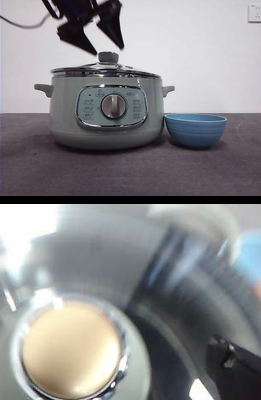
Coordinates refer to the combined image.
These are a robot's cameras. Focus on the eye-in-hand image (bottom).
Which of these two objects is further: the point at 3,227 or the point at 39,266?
the point at 39,266

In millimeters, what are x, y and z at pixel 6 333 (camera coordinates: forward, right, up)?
(162, -53, -14)

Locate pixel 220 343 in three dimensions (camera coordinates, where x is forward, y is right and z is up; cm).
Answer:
(13.1, 2.9, -1.3)

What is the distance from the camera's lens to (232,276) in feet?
0.76

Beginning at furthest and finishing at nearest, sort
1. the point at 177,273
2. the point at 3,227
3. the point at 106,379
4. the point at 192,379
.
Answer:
the point at 192,379 > the point at 177,273 > the point at 3,227 > the point at 106,379

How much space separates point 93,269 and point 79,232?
29mm

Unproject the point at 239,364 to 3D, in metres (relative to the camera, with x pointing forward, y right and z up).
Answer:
(0.118, 0.031, -0.018)

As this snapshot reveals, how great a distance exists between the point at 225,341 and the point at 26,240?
15.1cm

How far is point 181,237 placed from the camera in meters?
0.24

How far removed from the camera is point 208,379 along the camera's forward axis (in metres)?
0.26

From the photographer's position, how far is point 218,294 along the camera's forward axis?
23.9 centimetres

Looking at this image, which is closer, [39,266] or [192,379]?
[39,266]

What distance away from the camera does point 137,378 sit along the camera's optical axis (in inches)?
6.47

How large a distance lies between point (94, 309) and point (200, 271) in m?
0.10

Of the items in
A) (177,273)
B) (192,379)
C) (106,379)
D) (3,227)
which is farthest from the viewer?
(192,379)

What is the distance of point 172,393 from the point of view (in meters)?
0.28

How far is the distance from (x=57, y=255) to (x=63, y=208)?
0.107 ft

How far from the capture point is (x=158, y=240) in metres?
0.24

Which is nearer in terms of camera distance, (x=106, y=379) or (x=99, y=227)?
(x=106, y=379)

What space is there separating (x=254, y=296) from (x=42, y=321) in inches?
5.10

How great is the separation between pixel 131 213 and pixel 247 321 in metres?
0.09

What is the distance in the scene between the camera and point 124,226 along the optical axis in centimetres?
24.2

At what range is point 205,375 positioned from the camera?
0.866 ft
